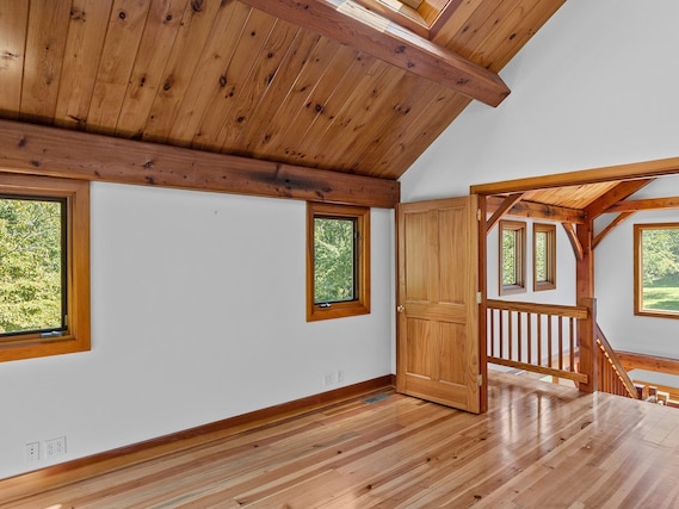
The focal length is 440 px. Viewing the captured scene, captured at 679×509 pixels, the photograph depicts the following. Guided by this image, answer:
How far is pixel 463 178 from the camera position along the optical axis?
428 cm

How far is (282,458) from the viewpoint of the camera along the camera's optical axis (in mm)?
3182

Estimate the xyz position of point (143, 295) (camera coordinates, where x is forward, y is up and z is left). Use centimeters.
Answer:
(321, -30, 143)

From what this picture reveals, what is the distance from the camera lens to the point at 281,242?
4018 mm

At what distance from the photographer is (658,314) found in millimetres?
7659

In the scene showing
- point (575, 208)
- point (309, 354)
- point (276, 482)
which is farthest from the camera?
point (575, 208)

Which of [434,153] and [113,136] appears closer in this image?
[113,136]

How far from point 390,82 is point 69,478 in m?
3.62

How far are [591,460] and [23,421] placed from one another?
12.5ft

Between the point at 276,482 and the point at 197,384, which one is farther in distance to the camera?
the point at 197,384

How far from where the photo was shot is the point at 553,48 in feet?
12.0

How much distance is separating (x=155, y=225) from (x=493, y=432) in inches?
125

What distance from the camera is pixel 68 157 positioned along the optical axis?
279cm

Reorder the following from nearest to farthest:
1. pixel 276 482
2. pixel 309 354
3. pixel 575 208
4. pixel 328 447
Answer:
pixel 276 482 < pixel 328 447 < pixel 309 354 < pixel 575 208

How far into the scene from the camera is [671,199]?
6.82 meters

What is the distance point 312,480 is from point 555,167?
3.04 m

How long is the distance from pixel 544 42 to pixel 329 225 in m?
2.50

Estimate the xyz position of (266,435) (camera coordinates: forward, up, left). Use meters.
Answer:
(3.58, -1.47, 0.59)

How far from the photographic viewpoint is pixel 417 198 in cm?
470

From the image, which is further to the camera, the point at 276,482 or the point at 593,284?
the point at 593,284

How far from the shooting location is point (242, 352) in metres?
3.75

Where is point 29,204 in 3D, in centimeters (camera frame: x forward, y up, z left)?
(284, 33, 201)

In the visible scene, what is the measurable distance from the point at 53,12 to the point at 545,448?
13.8 feet
